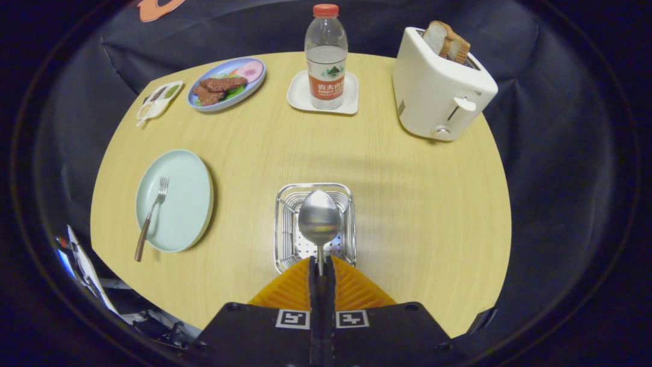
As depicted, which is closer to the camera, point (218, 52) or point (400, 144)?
point (400, 144)

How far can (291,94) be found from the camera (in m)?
0.349

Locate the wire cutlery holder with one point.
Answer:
(288,237)

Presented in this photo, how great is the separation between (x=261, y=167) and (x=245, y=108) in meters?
0.172

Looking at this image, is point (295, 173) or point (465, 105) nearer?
point (465, 105)

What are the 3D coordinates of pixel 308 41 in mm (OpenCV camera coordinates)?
(-23, -217, 190)

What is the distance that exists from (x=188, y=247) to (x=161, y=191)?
149 mm

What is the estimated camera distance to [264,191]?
293mm

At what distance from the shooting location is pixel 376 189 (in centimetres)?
29.0

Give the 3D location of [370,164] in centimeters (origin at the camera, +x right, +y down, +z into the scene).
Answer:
(7.2, -3.5, 30.5)

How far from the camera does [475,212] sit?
267 millimetres

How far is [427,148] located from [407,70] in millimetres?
162

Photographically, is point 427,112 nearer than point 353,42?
Yes

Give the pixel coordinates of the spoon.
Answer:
[319,219]

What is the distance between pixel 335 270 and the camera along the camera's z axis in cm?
11.7

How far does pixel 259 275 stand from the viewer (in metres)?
0.245

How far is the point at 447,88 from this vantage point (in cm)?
18.0

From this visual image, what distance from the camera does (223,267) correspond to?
0.802ft

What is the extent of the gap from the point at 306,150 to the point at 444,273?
33.2cm
